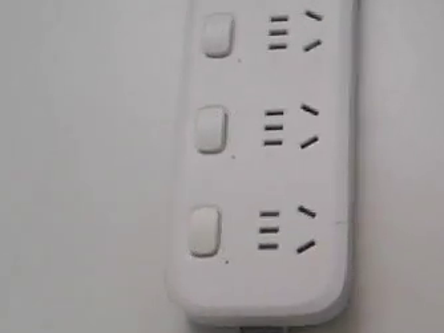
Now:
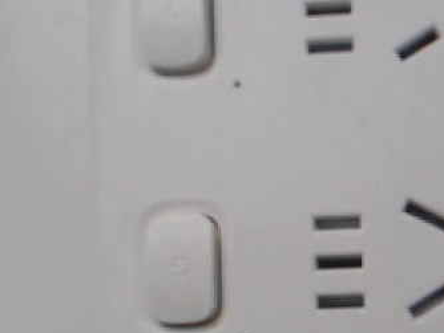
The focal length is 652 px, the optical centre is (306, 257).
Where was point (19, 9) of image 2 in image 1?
[152, 125]
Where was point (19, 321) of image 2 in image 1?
[119, 265]
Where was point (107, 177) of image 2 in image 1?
[173, 200]
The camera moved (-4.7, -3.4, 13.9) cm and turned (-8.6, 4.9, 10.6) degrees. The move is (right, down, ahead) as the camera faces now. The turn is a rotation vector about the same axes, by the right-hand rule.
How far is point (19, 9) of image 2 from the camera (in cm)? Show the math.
In image 1: (152, 125)
Lens distortion: small
Without the rotation = (152, 125) rotated by (8.6, -4.9, -10.6) degrees = (52, 53)
Parallax in y = 53 - 9 = 44 px
Pixels from centre = 53 - 257 = -204 px
Depth = (focal length * move down - pixels from centre * move ahead) / parallax = (652 * (-3.4) - (-204) * 13.9) / 44 = (-2216.8 - (-2835.6)) / 44 = 618.8 / 44 = 14.1 cm
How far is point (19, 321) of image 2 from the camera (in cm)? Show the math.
In image 1: (119, 265)
Lens distortion: small
Without the rotation = (119, 265) rotated by (8.6, -4.9, -10.6) degrees = (52, 207)
Parallax in y = 207 - 321 = -114 px
Pixels from centre = 207 - 257 = -50 px
Depth = (focal length * move down - pixels from centre * move ahead) / parallax = (652 * (-3.4) - (-50) * 13.9) / (-114) = (-2216.8 - (-695)) / (-114) = -1521.8 / (-114) = 13.3 cm
